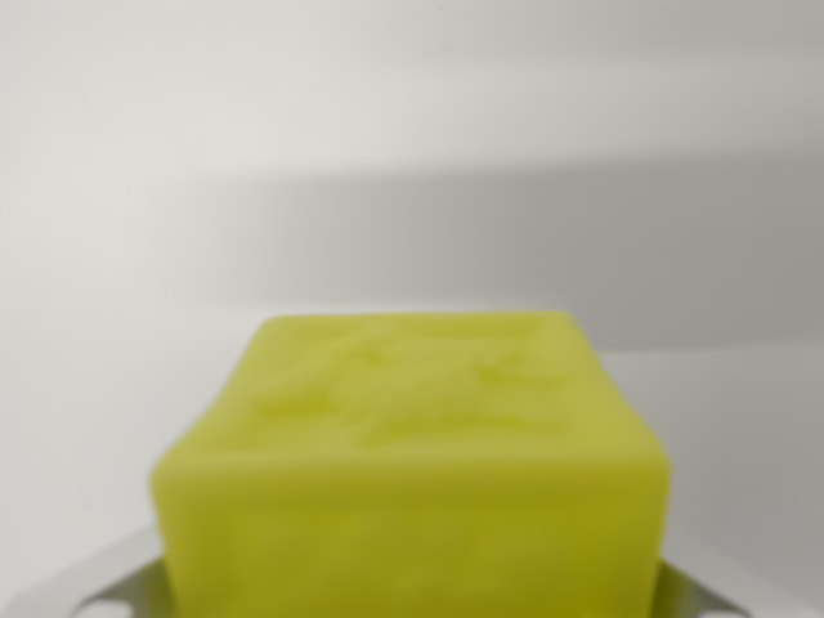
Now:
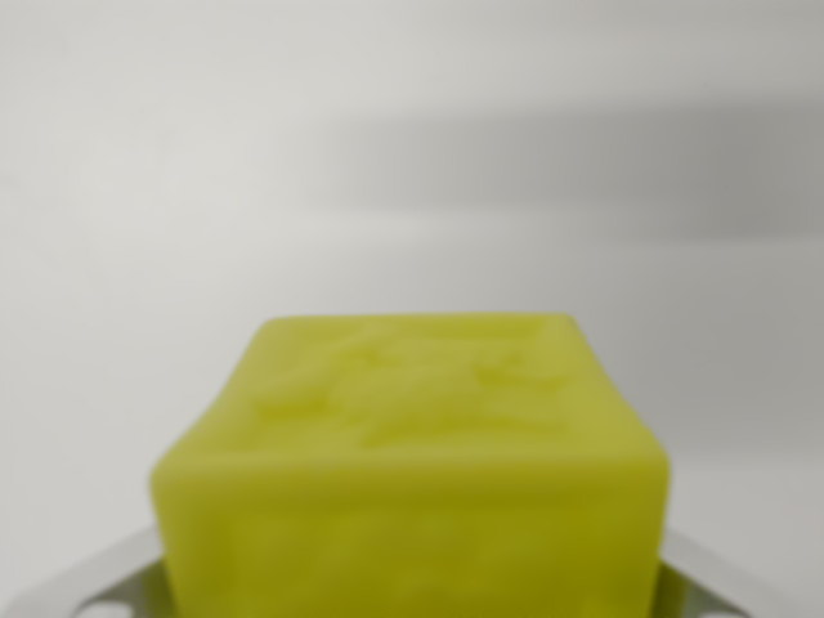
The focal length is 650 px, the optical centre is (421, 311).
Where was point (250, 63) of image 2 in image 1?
[126, 29]
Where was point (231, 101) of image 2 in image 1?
[97, 91]
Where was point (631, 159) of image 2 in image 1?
[761, 185]
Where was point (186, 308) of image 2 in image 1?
[46, 417]
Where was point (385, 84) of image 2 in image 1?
[353, 62]
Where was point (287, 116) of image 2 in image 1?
[192, 116]
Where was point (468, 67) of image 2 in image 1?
[491, 33]
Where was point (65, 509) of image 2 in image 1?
out of view
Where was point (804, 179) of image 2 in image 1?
out of view
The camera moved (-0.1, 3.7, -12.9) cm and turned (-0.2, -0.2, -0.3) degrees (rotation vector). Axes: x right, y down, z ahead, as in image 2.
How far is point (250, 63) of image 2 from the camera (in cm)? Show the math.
In image 1: (126, 29)
Lens distortion: small
With the camera's turn undone = (126, 29) rotated by (0.2, 0.2, 0.3) degrees = (130, 25)
Disparity in x = 130 - 250 = -120 px
Pixels from centre = 130 - 421 = -291 px
Depth = (focal length * move right - pixels from centre * move ahead) / disparity = (650 * (-0.1) - (-291) * (-12.9)) / (-120) = (-65 - 3753.9) / (-120) = -3818.9 / (-120) = 31.8 cm
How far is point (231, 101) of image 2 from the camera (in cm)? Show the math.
In image 1: (97, 91)
Lens distortion: small
With the camera's turn undone = (97, 91) rotated by (0.2, 0.2, 0.3) degrees = (101, 87)
Disparity in x = 101 - 231 = -130 px
Pixels from centre = 101 - 421 = -320 px
Depth = (focal length * move right - pixels from centre * move ahead) / disparity = (650 * (-0.1) - (-320) * (-12.9)) / (-130) = (-65 - 4128) / (-130) = -4193 / (-130) = 32.3 cm
